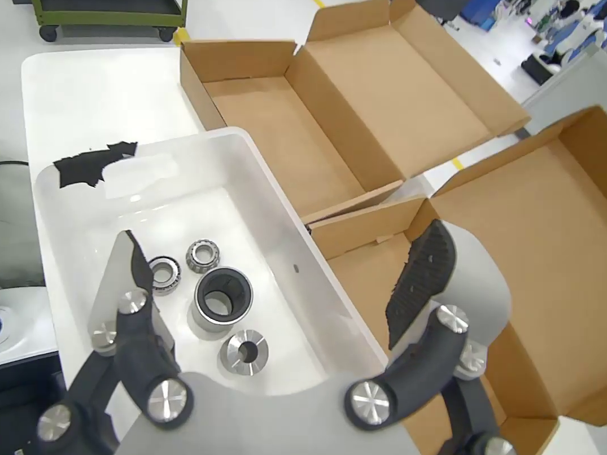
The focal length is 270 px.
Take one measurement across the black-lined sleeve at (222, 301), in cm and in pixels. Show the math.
True size ≈ 4.9 cm
Edges: (205, 274), (235, 322)
Size in the image = √((235 - 205)² + (322 - 274)²) = 57 px
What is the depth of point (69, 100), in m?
0.354
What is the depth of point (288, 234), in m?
0.276
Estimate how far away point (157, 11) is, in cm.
120.1
